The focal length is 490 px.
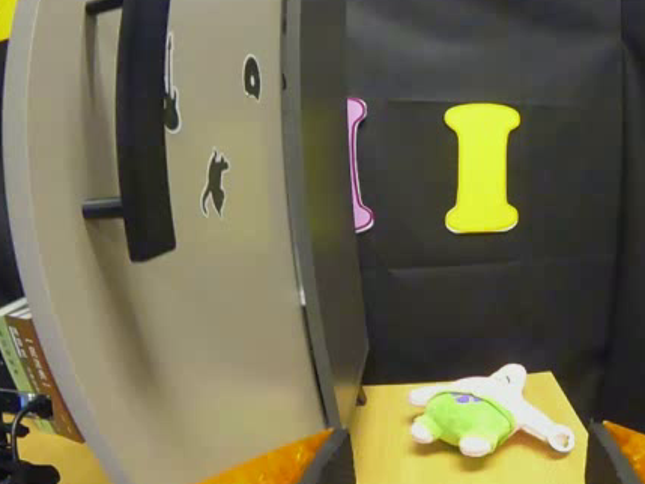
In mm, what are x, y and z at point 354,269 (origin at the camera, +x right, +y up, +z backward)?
(49, -50, -770)

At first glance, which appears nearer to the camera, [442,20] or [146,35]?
[146,35]

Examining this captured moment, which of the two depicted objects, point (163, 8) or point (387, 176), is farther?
point (387, 176)

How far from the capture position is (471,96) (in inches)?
35.24

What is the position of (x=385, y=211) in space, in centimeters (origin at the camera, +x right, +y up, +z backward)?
(12.5, 6.9, -95.5)

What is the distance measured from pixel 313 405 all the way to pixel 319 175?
0.294 meters

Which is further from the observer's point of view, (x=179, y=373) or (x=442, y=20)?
(x=442, y=20)

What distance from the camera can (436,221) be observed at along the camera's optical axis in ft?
3.138

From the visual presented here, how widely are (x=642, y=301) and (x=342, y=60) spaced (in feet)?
2.692

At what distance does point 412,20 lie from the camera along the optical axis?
34.27 inches

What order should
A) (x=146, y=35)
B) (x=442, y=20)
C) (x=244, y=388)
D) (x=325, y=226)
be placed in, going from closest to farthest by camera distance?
1. (x=146, y=35)
2. (x=244, y=388)
3. (x=325, y=226)
4. (x=442, y=20)

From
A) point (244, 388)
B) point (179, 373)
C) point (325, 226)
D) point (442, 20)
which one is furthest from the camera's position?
point (442, 20)

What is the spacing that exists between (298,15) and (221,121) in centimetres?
21.1

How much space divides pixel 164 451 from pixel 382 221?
2.612ft

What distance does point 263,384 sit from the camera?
370 millimetres

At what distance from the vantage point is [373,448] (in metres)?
0.724

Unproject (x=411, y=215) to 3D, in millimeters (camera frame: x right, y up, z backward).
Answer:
(177, 60, -956)

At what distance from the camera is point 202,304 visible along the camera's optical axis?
28.2cm

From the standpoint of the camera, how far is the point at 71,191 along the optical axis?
166 mm

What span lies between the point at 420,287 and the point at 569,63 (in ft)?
2.087

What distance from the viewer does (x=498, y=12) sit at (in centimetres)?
85.4

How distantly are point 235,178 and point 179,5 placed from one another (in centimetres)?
14.7

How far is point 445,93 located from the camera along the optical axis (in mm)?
897
